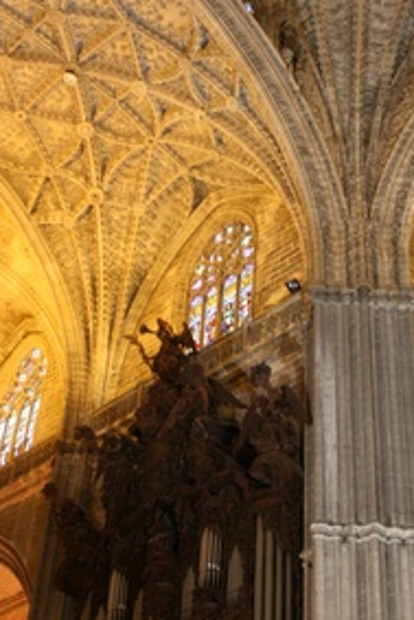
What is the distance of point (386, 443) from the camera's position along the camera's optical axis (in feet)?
45.4

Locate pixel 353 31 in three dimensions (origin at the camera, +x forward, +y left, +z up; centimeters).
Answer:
(1770, -222, 419)

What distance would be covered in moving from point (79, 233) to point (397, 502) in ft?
28.7

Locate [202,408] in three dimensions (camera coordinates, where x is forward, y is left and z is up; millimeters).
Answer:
(15584, 59, -1334)

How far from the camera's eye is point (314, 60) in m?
17.6

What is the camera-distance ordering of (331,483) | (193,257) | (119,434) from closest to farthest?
(331,483) → (119,434) → (193,257)

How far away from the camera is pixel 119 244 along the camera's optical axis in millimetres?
20085

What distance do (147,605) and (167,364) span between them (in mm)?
3506

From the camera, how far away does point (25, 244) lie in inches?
794

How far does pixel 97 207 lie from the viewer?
64.9 ft

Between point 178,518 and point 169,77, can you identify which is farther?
point 169,77

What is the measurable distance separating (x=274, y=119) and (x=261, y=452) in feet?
17.4

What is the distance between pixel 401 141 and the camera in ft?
55.8

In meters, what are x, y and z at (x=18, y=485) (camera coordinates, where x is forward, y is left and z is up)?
(19.04, 3.11, -2.90)

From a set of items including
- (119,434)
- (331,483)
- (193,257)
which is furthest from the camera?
(193,257)

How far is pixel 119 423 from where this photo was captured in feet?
59.8

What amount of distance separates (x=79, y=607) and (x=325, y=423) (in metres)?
4.91

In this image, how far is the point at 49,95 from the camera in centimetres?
1866

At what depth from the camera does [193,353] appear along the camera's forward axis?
1659 cm

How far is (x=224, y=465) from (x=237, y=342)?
2.51 metres

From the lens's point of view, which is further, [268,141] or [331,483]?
[268,141]

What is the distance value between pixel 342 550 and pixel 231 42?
25.5 feet

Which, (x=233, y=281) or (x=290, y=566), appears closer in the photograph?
(x=290, y=566)
